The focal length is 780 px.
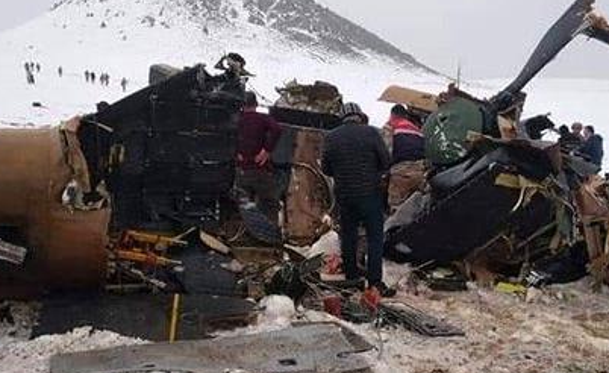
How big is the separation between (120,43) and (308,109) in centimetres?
5186

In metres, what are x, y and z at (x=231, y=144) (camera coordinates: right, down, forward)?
(-0.66, -0.37, 7.03)

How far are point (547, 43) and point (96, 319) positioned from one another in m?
5.65

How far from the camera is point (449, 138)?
8101mm

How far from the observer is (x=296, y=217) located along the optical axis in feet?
27.1

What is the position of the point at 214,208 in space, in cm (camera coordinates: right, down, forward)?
(-81, 20, 705)

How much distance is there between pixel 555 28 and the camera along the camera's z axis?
27.4 feet

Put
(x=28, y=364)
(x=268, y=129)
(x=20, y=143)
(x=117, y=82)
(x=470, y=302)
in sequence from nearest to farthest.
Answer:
(x=28, y=364)
(x=20, y=143)
(x=470, y=302)
(x=268, y=129)
(x=117, y=82)

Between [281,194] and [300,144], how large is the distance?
24.0 inches

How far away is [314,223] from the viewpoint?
825 centimetres

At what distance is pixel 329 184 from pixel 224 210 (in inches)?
63.6

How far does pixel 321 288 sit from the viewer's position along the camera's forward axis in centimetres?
629

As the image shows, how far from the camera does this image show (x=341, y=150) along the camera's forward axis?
6.75 m

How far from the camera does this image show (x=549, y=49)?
8.26 meters

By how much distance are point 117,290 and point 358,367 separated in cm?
198

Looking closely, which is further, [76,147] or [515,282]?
[515,282]

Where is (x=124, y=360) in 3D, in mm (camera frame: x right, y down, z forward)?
(-1024, 991, 4462)

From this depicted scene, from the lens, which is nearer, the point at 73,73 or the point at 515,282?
the point at 515,282

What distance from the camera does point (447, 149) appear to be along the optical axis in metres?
8.10

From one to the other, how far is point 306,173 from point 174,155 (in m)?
2.07

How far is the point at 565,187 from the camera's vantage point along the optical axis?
715 centimetres

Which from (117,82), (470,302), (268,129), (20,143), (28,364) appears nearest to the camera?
(28,364)

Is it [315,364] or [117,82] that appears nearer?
[315,364]
